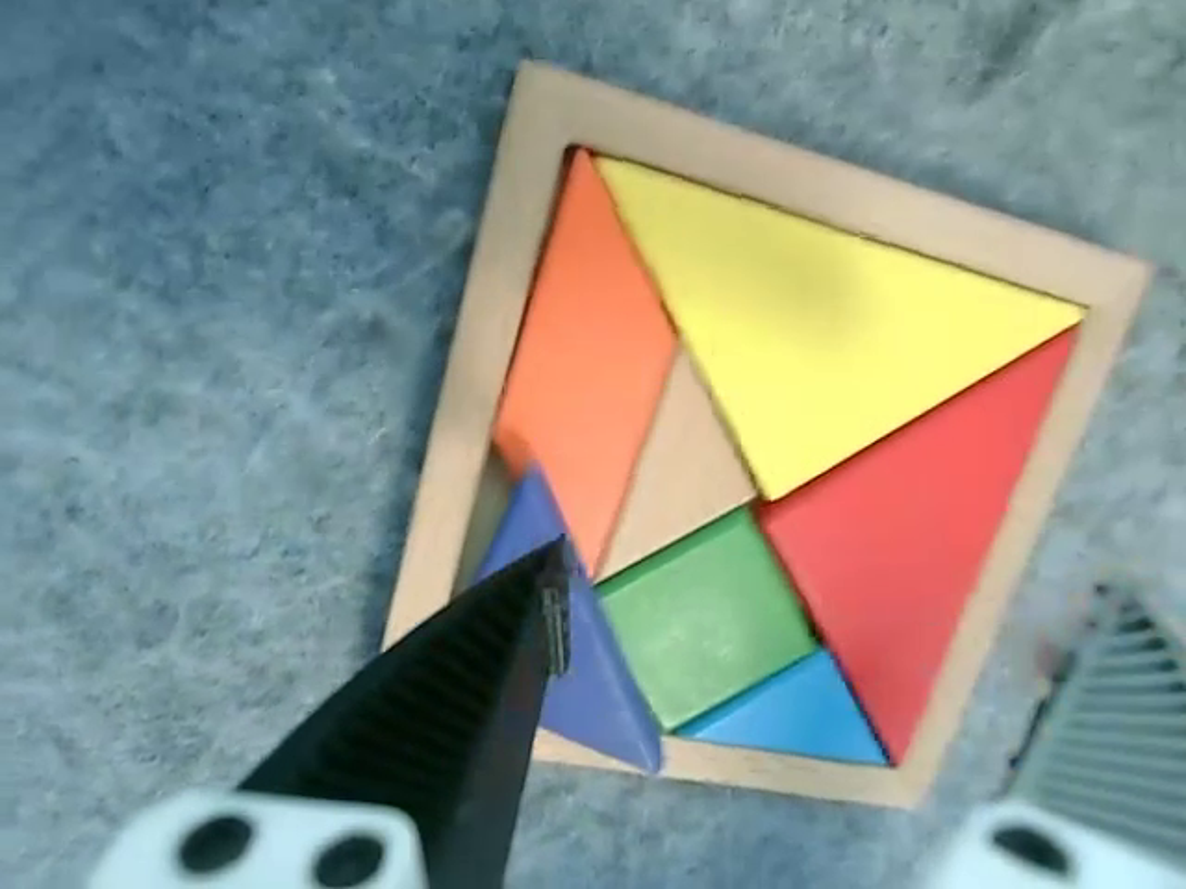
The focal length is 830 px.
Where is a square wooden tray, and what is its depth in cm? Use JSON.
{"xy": [488, 313], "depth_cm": 14.1}
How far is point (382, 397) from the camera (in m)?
0.15
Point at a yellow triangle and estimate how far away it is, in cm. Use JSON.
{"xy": [816, 352], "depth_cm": 15.1}
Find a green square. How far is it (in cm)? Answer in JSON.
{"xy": [706, 619], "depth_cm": 16.2}
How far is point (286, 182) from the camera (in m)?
0.14
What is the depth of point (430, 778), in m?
0.09
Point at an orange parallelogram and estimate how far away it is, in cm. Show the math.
Position in the image: (584, 371)
Endpoints: (518, 342), (664, 384)
Size in the image = √((664 − 518)² + (384 − 342)²) = 152 px
True size ≈ 2.7 cm
Distance = focal length × true size ÷ size in the image = 830 × 2.7 ÷ 152 = 14.7 cm
